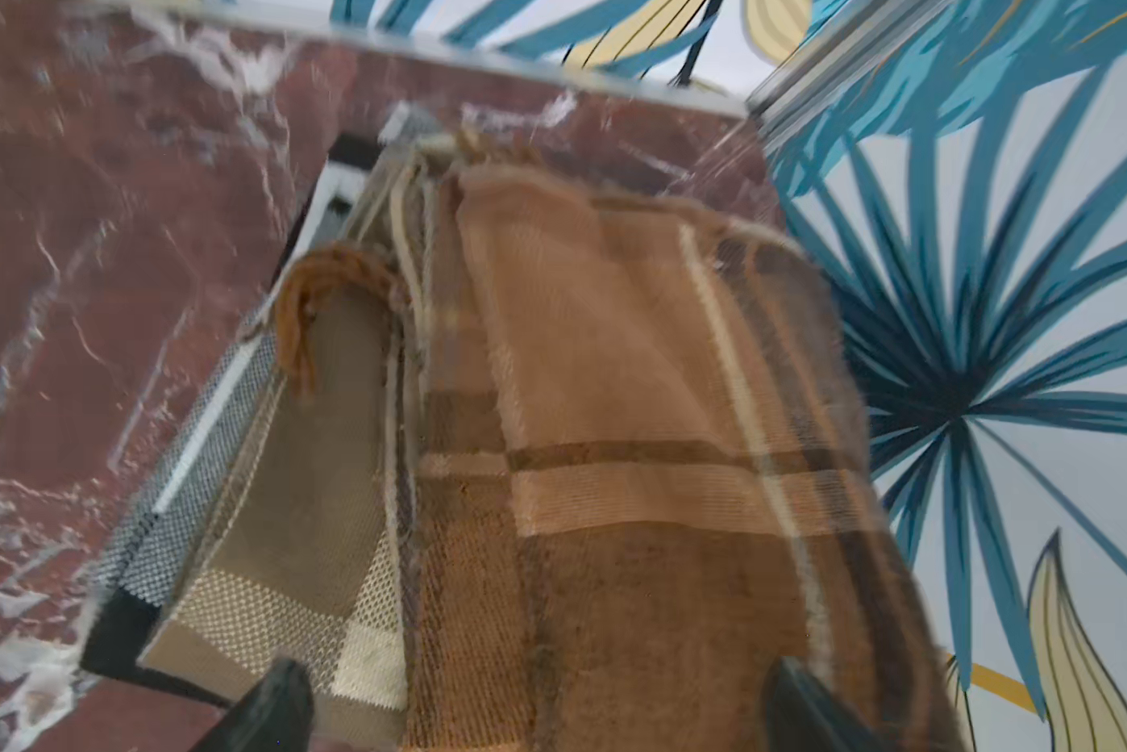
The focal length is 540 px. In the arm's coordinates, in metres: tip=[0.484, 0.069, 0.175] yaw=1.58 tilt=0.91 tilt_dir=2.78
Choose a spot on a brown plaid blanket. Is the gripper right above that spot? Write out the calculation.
Brown plaid blanket: pixel (611, 486)
Going straight down, the gripper lands at: (407, 645)
Error right in the picture ≈ 0.071 m
Error up in the picture ≈ 0.052 m
Picture right, in the arm's axes = (cos(yaw), sin(yaw)) = (cos(1.58), sin(1.58)) = (-0.009, 1.000)
Picture up, in the arm's axes = (-sin(yaw), cos(yaw)) = (-1.000, -0.009)
Move = error right · picture right + error up · picture up = 0.071 · (-0.009, 1.000) + 0.052 · (-1.000, -0.009) = (-0.053, 0.071) m
Target = tip + move = (0.484, 0.069) + (-0.053, 0.071) = (0.431, 0.140) m
Length of the move = √((-0.053)² + 0.071²) = 0.089 m
Lined up (within 0.02 m)? 0.089 ≥ 0.02, so no
